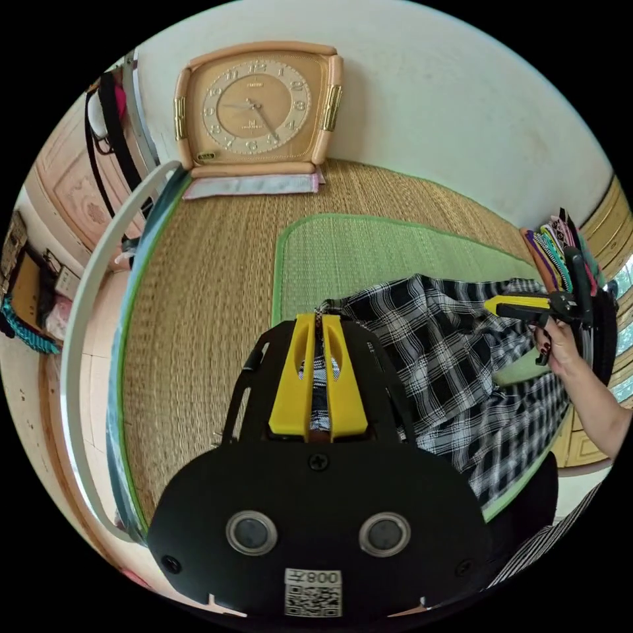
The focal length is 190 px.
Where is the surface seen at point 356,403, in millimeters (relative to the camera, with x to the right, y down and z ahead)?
(15, 32, 69)

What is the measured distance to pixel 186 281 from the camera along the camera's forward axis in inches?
10.11

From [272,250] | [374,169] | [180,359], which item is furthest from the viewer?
[374,169]

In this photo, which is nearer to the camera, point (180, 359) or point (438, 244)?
point (180, 359)

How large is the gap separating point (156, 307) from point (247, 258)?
177 millimetres

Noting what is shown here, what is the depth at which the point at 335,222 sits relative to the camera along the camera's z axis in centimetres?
32.7

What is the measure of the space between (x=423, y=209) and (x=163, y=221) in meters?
0.64

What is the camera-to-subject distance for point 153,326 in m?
0.23

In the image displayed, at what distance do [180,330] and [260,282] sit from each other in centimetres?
14.2

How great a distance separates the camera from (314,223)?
321 mm

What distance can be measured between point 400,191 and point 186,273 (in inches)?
21.31

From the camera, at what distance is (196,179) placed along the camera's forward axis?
1.059ft

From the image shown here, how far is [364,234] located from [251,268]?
217 millimetres

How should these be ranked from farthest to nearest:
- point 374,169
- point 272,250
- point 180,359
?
point 374,169, point 272,250, point 180,359

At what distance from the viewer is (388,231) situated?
0.34 m

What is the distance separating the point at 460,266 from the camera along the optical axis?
337 mm

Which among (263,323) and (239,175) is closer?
(263,323)

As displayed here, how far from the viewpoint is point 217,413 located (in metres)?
0.20

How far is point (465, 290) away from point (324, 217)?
0.32m

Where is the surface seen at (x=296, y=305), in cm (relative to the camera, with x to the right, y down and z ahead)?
(-3.1, -2.4, 26.2)

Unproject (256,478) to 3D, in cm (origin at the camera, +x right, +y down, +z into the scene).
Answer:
(-1.8, 4.6, 4.1)

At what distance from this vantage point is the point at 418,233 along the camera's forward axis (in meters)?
0.35

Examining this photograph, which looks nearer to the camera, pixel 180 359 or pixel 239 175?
pixel 180 359
